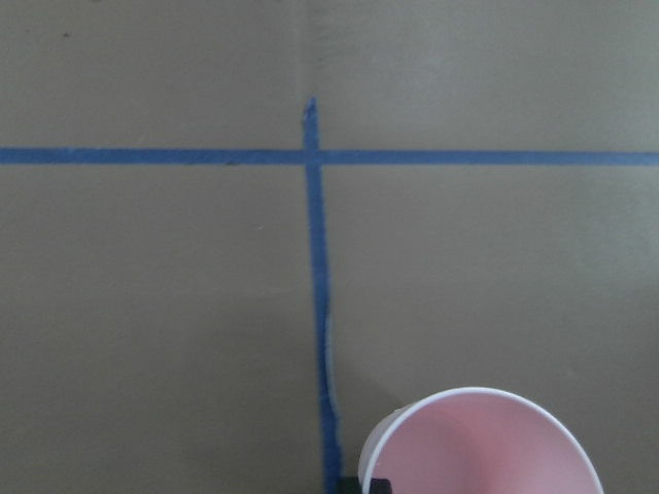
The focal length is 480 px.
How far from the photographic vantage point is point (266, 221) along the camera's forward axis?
0.885ft

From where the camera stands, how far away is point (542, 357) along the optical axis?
0.272 meters

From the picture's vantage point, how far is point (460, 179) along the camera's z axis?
0.985 feet

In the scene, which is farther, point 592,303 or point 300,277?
point 592,303

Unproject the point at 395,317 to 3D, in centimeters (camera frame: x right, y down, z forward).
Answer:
(3.6, 3.7, 26.5)

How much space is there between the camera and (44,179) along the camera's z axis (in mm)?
257

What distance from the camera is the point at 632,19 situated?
14.76 inches

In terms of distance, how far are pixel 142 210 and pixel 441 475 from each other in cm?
20.7

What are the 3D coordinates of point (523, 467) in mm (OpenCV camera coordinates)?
(87, 98, 215)

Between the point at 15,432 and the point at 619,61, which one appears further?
the point at 619,61

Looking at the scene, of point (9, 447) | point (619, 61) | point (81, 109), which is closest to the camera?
point (9, 447)

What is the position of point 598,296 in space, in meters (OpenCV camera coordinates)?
(0.163, 0.029, 0.291)

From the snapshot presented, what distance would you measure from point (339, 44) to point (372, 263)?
15.2 cm

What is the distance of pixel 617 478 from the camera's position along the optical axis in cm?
25.8

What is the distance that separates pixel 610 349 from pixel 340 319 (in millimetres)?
162

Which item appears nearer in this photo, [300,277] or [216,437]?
[216,437]

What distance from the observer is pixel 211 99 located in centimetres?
28.8

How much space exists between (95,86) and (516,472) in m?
0.302

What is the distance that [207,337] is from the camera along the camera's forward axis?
24.5 cm

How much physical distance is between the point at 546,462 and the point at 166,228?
0.707 feet

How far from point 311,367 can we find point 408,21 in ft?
0.807

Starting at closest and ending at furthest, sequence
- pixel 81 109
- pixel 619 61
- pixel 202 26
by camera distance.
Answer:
pixel 81 109
pixel 202 26
pixel 619 61

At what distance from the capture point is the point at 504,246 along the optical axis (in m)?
0.290
